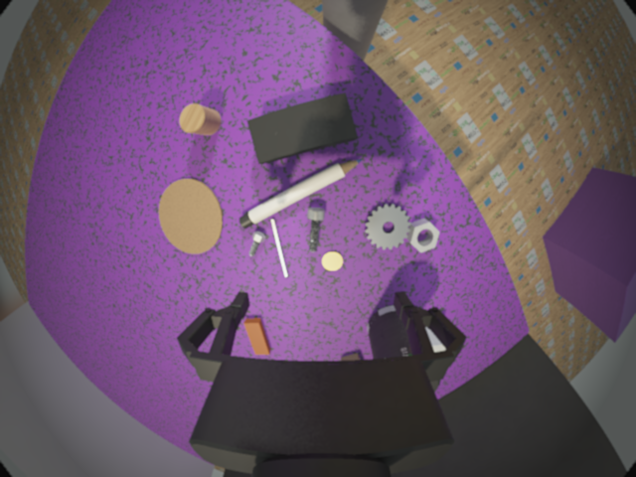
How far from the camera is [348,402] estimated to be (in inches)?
2.95

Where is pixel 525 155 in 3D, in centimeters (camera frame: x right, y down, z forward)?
(112.8, -45.2, 91.5)

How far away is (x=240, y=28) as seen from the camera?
0.644 ft

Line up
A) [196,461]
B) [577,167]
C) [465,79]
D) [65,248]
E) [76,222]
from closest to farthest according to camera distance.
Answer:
[76,222] < [65,248] < [196,461] < [465,79] < [577,167]

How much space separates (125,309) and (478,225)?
0.590 meters

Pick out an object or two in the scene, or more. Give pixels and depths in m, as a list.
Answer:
- coin [332, 260]: 0.283 m
- marker [296, 193]: 0.245 m
- nut [428, 238]: 0.264 m
- bolt [315, 218]: 0.249 m
- gear [385, 217]: 0.257 m
- box [302, 128]: 0.198 m

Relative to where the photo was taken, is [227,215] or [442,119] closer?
[227,215]

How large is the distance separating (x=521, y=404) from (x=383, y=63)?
1.242m

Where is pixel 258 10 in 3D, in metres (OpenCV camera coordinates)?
(-0.070, -0.269, 0.188)

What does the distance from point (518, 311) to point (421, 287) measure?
0.224 metres

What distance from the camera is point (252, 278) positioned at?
0.298 meters

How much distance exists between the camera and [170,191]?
10.22 inches

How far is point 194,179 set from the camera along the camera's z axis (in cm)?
25.8

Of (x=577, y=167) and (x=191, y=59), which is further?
(x=577, y=167)

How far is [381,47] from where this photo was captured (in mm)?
812

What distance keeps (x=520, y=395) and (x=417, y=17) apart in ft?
4.733

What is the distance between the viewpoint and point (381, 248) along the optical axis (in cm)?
27.8

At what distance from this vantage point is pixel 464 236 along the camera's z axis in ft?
0.880
